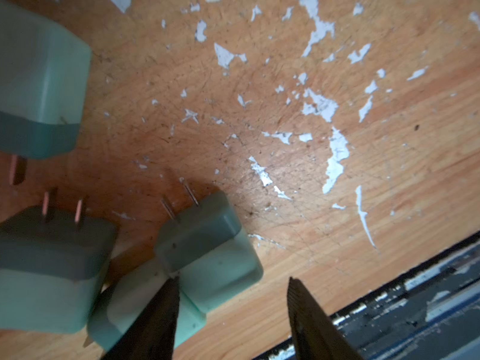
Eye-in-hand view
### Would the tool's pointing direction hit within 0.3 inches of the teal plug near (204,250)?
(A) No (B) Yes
A

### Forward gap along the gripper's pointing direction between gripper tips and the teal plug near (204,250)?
0.006 metres

